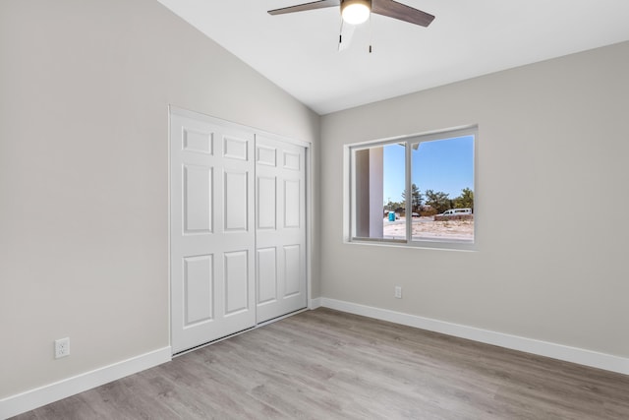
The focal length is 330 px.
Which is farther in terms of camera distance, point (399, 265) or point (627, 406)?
point (399, 265)

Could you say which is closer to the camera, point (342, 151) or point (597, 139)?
point (597, 139)

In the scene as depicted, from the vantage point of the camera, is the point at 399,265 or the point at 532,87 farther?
the point at 399,265

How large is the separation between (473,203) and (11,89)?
3667 millimetres

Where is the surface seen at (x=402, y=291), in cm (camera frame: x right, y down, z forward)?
(96, 89, 355)

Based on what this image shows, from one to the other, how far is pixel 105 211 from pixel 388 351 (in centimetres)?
252

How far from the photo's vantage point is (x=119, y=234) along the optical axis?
2.42 meters

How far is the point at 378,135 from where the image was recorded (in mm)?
3740

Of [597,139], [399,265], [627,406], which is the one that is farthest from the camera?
[399,265]

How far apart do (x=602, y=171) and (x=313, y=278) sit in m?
3.03

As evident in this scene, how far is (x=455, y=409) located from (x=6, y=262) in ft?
9.35

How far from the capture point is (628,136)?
95.5 inches

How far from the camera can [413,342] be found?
3.04m

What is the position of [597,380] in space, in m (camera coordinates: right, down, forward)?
(2.03, 1.22, 2.35)

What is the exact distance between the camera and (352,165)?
13.7ft

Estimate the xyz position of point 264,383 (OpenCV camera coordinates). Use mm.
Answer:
(-354, 1232, 2328)

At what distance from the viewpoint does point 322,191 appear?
4.28 meters

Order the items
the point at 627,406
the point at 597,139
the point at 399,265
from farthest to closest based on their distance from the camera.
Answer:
the point at 399,265 → the point at 597,139 → the point at 627,406

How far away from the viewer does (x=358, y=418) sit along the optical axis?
1.92 metres

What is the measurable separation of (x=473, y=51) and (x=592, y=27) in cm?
77

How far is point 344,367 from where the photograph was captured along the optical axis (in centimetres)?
256

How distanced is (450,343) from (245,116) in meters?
2.95

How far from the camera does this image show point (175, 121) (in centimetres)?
279
